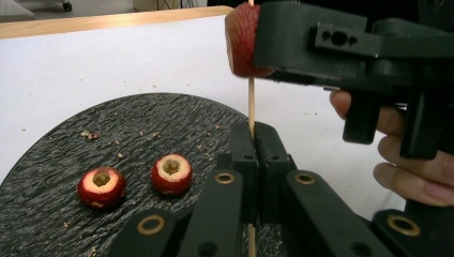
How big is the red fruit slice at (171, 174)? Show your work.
Physical size ≈ 3.0 cm
Endpoints: (171, 154), (171, 194)
Apparent size = 194 − 154 = 40 px
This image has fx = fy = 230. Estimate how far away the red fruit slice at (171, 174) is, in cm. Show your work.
Depth = focal length × physical size / apparent size = 230 × 3.0 / 40 = 17.2 cm
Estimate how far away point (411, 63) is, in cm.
8.6
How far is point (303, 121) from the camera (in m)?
0.290
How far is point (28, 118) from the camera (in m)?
0.214
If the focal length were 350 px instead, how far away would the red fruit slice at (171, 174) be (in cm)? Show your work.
Depth = focal length × physical size / apparent size = 350 × 3.0 / 40 = 26.2 cm
